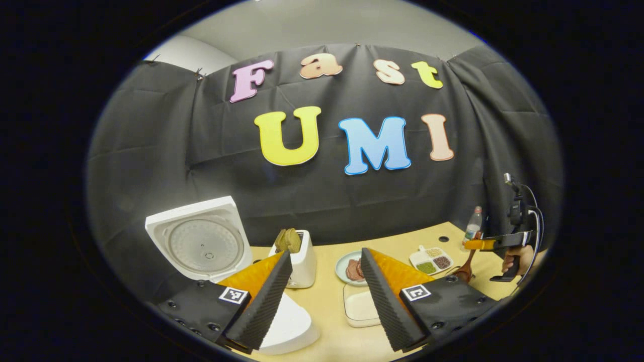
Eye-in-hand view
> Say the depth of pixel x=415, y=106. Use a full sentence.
Pixel x=415, y=106 sits 25.8 in from the camera.
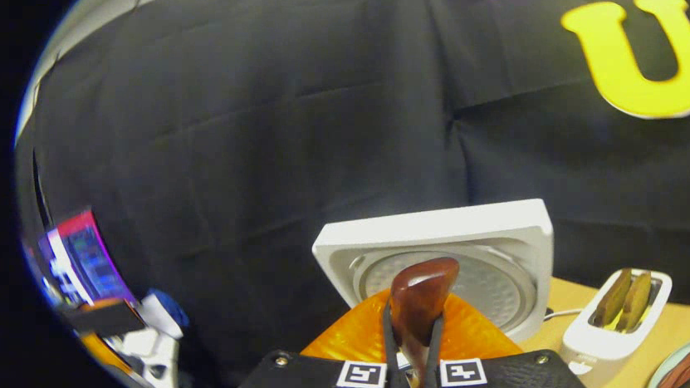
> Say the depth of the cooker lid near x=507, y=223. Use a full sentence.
The cooker lid near x=507, y=223 sits 6.4 in from the camera.
